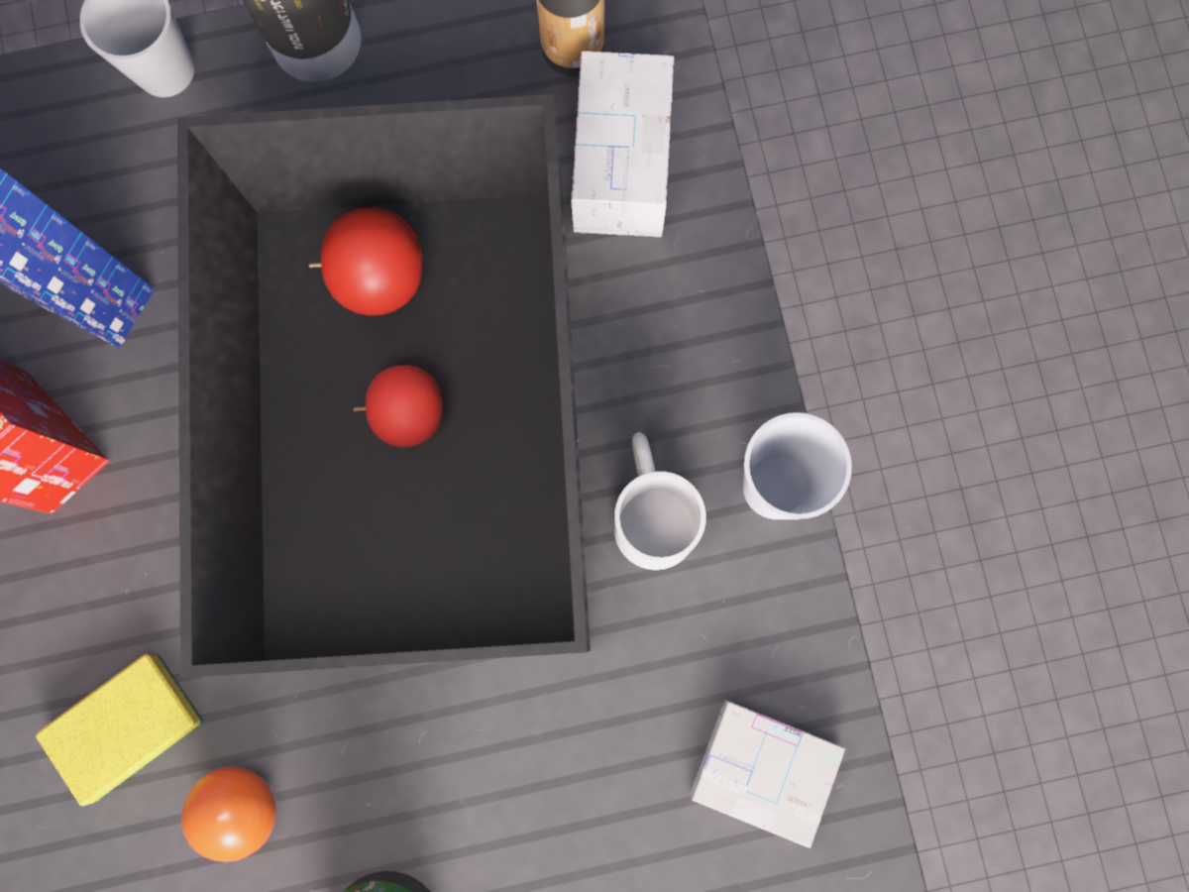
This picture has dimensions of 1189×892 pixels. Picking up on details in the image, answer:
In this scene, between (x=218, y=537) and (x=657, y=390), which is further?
(x=657, y=390)

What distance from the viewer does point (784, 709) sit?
92.7cm

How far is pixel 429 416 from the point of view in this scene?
0.913 meters

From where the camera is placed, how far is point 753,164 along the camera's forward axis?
1.838 metres

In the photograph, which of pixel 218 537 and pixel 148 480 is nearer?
pixel 218 537

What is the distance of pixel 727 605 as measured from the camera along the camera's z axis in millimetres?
940

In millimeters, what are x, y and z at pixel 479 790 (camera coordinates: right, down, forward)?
(-88, 263, 920)

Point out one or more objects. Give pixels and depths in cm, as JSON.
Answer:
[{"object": "ball", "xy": [229, 814], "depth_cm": 85.5}]

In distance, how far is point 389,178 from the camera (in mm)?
940

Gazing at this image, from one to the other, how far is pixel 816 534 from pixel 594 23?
0.438 meters

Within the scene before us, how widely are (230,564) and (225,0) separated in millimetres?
1331

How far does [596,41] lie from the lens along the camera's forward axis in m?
0.974

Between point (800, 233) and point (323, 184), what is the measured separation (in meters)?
1.026

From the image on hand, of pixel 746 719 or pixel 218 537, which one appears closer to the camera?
pixel 218 537

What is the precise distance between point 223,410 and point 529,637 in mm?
286

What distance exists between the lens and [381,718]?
929mm

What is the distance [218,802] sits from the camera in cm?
85.7

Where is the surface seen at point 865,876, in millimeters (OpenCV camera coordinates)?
(204, 324, 907)
